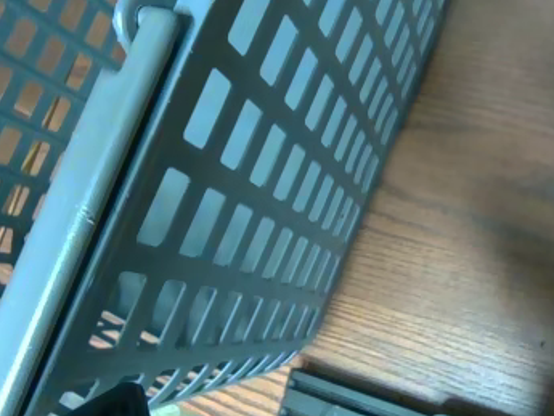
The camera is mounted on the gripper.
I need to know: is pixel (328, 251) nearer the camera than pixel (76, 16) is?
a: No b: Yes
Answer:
b: Yes
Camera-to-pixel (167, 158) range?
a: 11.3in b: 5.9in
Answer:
b: 5.9in
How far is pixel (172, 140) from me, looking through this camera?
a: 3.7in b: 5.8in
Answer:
b: 5.8in
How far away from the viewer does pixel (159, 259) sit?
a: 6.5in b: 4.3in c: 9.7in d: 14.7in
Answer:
a: 6.5in
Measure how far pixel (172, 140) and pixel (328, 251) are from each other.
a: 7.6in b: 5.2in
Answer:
a: 7.6in
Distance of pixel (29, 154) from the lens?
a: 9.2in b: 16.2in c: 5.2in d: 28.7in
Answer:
b: 16.2in
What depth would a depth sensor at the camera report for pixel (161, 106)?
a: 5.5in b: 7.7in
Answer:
a: 5.5in
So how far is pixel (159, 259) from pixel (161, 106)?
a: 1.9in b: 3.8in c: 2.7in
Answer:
a: 1.9in
